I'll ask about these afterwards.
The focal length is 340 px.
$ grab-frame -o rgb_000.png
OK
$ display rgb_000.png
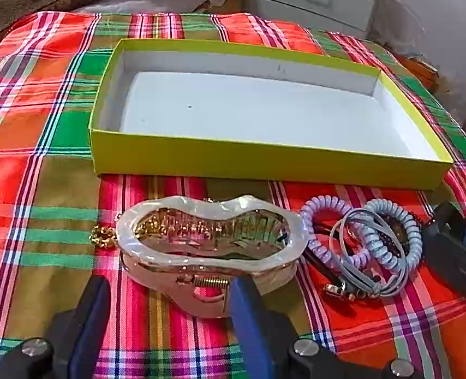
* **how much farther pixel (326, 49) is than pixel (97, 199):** 22.5 centimetres.
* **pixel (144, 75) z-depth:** 29.2 centimetres.
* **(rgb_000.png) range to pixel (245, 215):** 16.2 centimetres.
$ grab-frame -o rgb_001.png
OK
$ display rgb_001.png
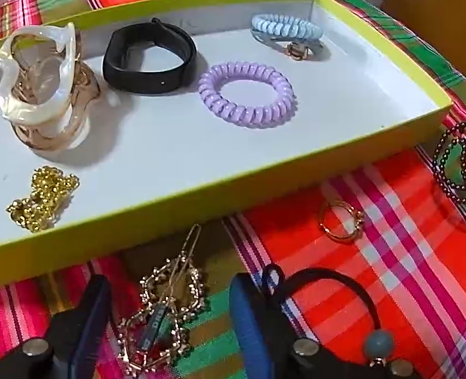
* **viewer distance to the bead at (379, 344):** 11.0 centimetres.
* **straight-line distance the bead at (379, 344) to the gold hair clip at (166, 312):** 8.3 centimetres.
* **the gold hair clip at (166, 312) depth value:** 11.7 centimetres.
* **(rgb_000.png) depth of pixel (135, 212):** 15.5 centimetres.
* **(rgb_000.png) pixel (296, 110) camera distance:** 29.2 centimetres.
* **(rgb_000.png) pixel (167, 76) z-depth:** 29.6 centimetres.
